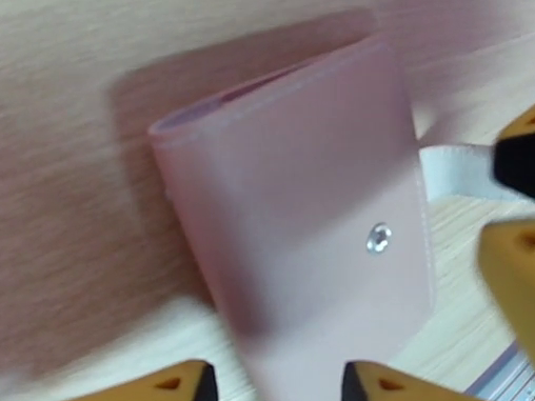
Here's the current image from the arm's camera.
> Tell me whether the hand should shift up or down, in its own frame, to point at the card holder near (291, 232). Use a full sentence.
In the end effector's frame, the vertical direction toward the card holder near (291, 232) is up.
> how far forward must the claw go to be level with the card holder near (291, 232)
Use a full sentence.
Ignoring sideways offset, the card holder near (291, 232) is ahead of the fingertips along the approach axis by 1.0 inches.
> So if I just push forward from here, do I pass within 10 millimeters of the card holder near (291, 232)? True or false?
False
